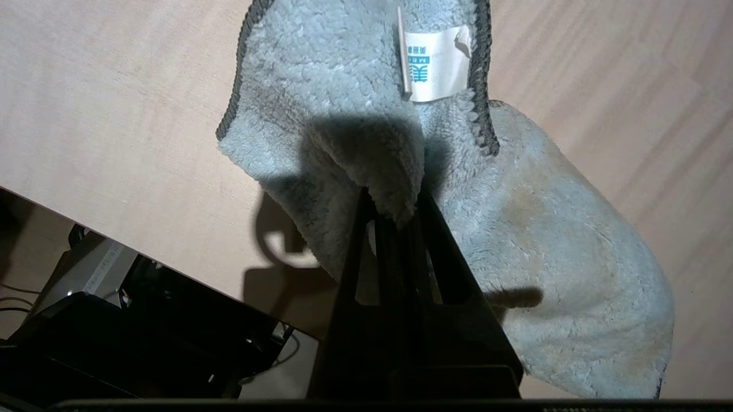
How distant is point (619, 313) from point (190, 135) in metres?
0.22

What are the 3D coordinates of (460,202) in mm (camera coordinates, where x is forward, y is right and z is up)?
(158, 39, 2)

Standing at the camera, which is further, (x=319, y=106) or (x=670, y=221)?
(x=670, y=221)

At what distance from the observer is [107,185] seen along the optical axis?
0.17 metres

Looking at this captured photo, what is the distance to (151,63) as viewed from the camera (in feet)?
0.54

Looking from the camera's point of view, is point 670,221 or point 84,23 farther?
point 670,221

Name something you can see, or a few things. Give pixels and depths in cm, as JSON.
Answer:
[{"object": "pale blue cloth", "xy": [550, 229], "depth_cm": 17.1}]

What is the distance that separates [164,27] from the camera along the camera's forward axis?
0.535 ft

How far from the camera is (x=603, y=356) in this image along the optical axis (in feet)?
0.63

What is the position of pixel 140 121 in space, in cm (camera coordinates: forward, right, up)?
(16.7, -10.3, 3.9)

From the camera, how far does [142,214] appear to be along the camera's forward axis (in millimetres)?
172

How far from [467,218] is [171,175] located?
0.445 feet

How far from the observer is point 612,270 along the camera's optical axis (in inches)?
7.00

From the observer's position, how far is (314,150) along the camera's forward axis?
5.87 inches

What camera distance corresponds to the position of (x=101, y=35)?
0.16 m

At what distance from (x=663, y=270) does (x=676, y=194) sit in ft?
0.14

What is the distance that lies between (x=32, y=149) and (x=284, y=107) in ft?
0.39
